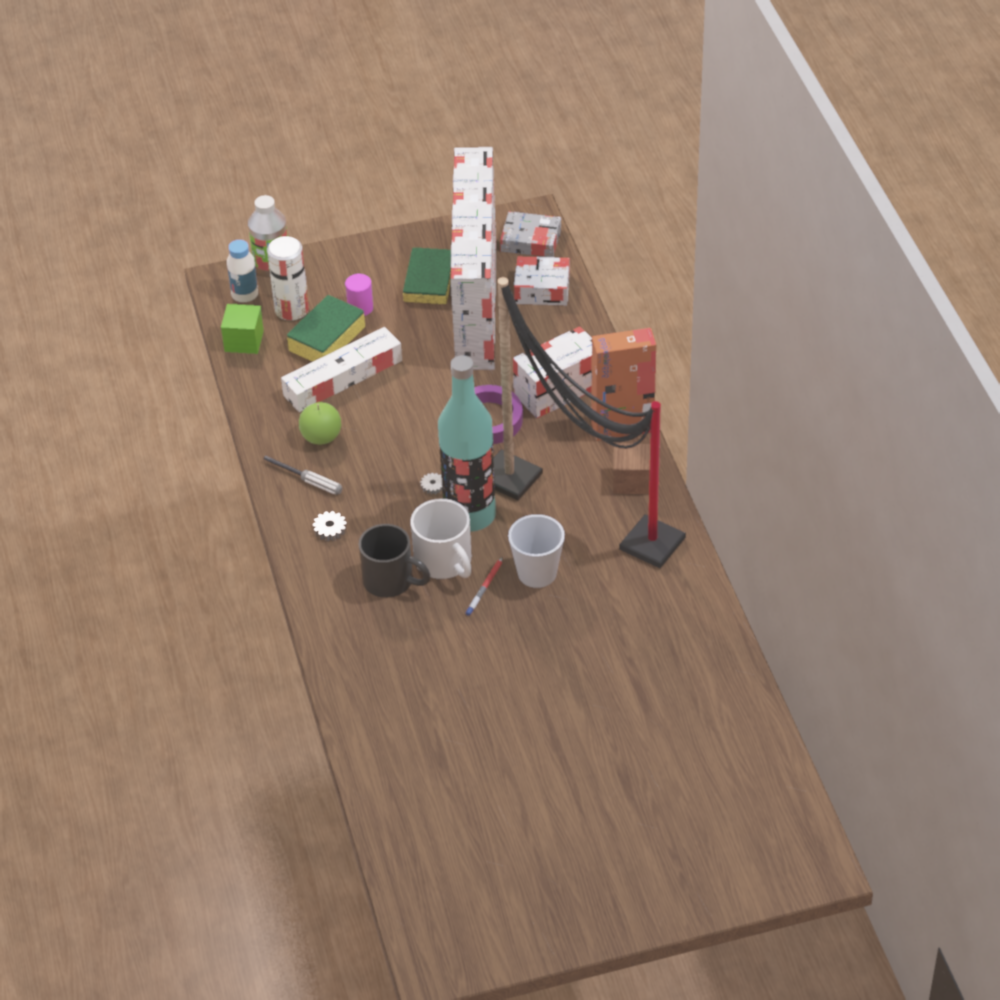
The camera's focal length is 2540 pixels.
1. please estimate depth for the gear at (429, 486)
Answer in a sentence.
The gear at (429, 486) has a depth from the camera of 372 cm.
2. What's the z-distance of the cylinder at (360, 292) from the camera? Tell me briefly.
The depth of the cylinder at (360, 292) is 395 cm.
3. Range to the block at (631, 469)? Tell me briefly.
The depth at the block at (631, 469) is 367 cm.
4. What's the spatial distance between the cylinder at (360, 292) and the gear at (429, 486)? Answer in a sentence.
Going straight from the cylinder at (360, 292) to the gear at (429, 486) covers 40 cm.
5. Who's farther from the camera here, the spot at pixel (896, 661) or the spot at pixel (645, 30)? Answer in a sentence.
When the spot at pixel (896, 661) and the spot at pixel (645, 30) are compared by camera distance, the farther is the spot at pixel (645, 30).
